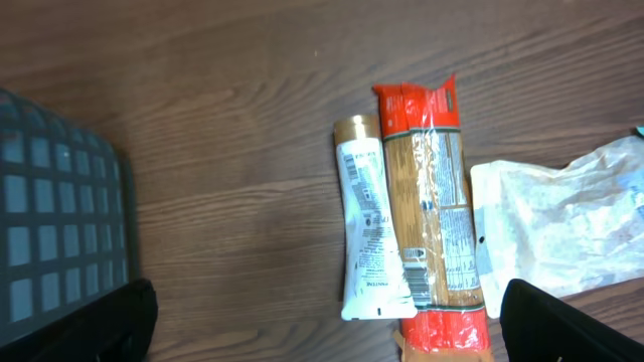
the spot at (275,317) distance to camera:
36.7 centimetres.
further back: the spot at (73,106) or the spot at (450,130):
The spot at (73,106).
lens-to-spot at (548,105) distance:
36.7 centimetres.
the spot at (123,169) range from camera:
37.5 centimetres.
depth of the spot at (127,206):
37.5 centimetres.
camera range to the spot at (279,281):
37.1 centimetres.
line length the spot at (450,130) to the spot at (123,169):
36.6 centimetres.
